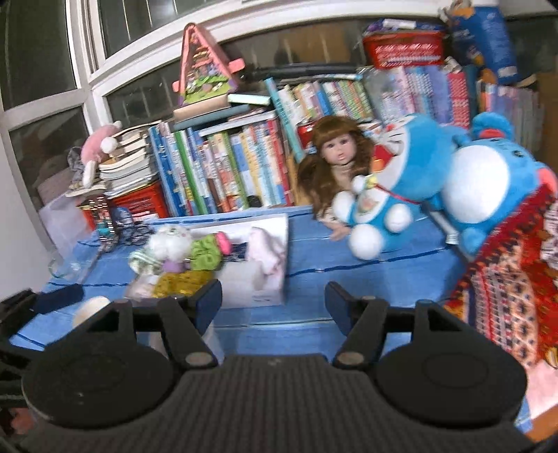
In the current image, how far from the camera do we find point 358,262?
416 mm

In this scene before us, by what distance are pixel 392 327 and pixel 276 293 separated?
0.29 metres

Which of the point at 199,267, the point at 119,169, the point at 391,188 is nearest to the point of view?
the point at 391,188

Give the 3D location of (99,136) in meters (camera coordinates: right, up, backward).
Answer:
(-0.549, 0.266, -0.639)

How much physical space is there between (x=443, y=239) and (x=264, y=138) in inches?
18.45

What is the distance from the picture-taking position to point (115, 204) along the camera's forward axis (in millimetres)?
707

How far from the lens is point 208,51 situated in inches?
23.12

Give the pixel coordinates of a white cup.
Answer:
(91,307)

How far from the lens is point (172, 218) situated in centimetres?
70.8

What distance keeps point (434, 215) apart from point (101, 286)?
73.4 cm

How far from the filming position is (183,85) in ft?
2.07

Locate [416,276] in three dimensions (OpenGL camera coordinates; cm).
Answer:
(21.6, -8.4, -35.3)

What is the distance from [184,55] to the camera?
58.3 cm

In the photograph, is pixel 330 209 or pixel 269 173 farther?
pixel 269 173

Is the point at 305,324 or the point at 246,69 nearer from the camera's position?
the point at 305,324

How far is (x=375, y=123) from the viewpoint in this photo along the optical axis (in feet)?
1.78

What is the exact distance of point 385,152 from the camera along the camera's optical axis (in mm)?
367

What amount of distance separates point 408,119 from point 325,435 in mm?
416
